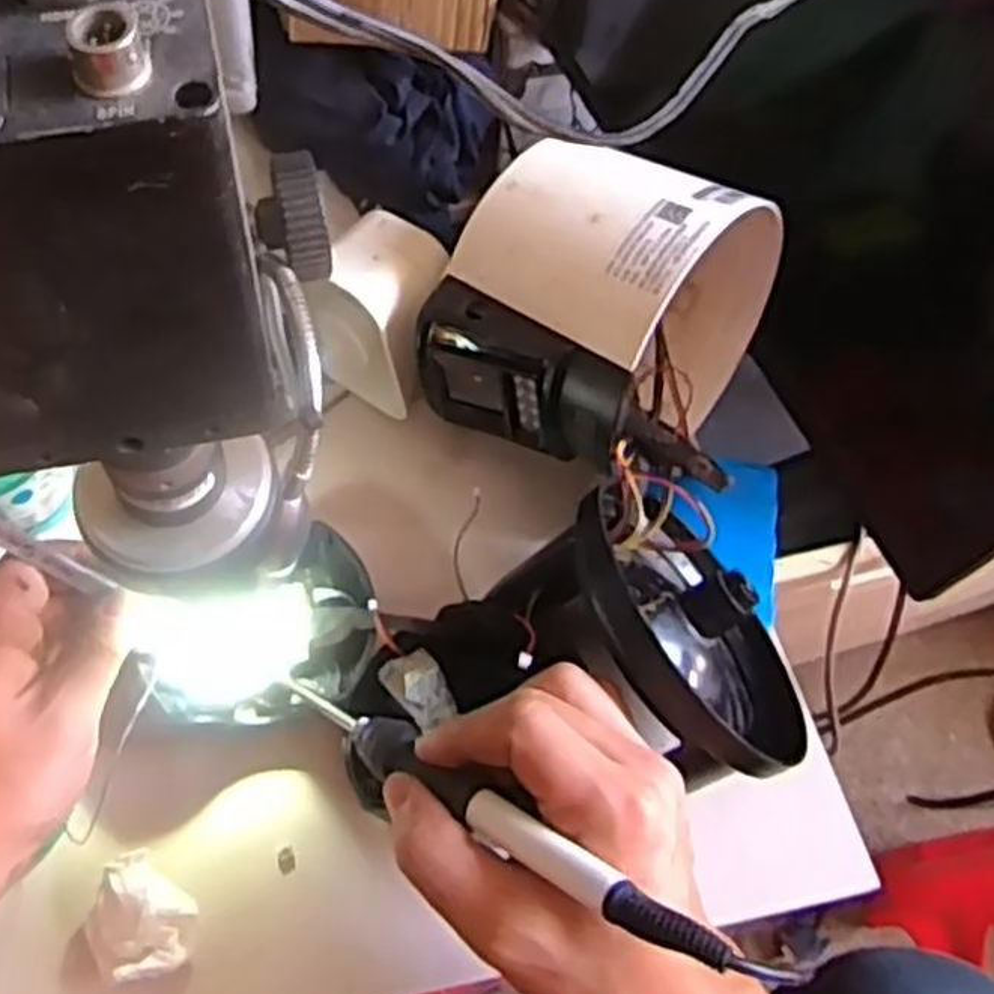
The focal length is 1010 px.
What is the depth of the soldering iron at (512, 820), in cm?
32.7
